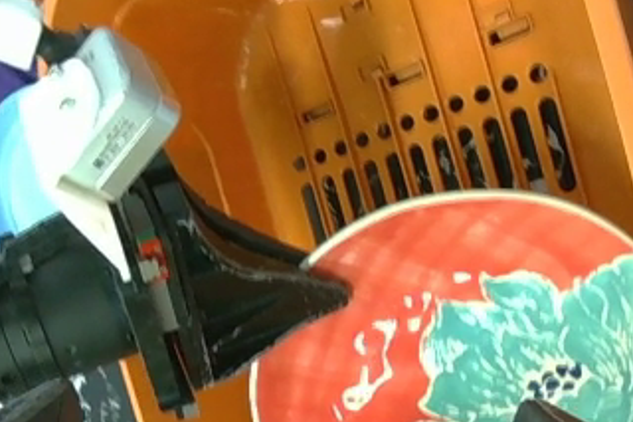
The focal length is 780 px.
[request] To slide the plate located at 497,300 to the nearest side edge of the photo, which way should it move, left or right?
A: right
B: left
[reply] A
[request] Sweeping your eyes across from the right edge, would the plate located at 497,300 be seen after or before the midpoint?
A: before
B: after
[reply] A
